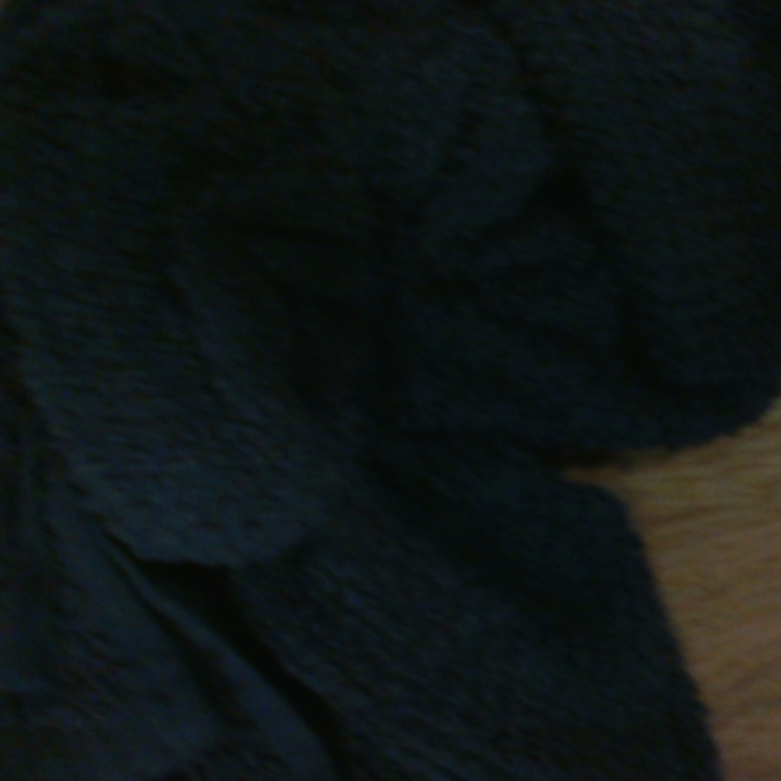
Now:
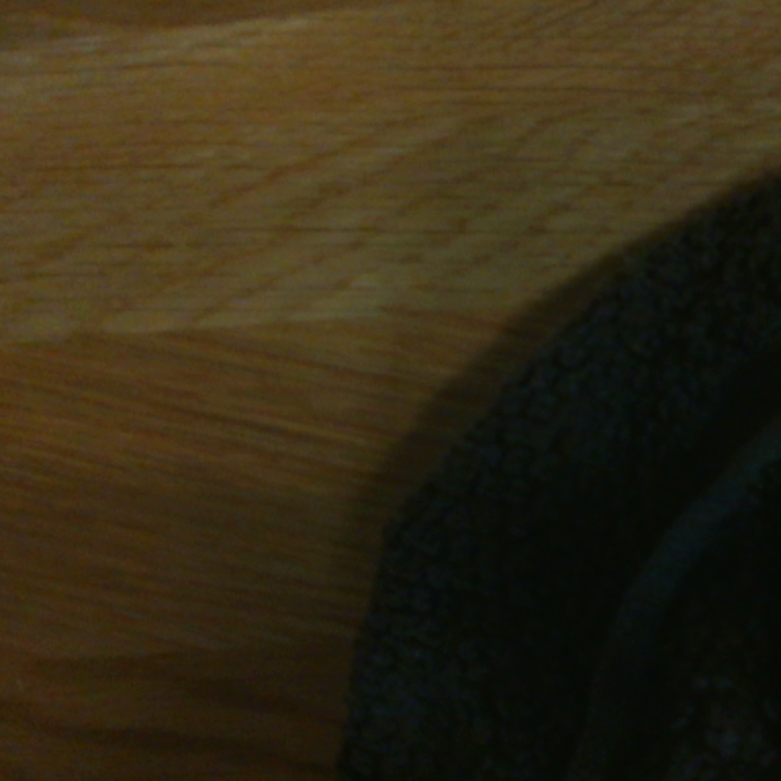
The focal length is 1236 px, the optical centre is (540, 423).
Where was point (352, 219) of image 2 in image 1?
out of view
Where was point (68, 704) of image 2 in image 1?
out of view
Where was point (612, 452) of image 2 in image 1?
out of view
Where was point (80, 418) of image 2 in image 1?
out of view
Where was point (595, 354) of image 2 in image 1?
out of view
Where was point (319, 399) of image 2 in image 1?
out of view
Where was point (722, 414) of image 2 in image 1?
out of view
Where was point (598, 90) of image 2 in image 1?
out of view
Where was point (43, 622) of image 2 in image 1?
out of view
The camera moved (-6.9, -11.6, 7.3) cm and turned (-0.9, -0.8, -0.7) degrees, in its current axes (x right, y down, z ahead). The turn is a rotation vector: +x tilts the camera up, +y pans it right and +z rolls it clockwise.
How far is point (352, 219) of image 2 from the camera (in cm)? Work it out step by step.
Same point in image 1: out of view, so can't triangulate
Depth by eye: about 20.1 cm
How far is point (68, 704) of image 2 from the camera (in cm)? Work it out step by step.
Same point in image 1: out of view, so can't triangulate
Depth by eye: about 19.7 cm
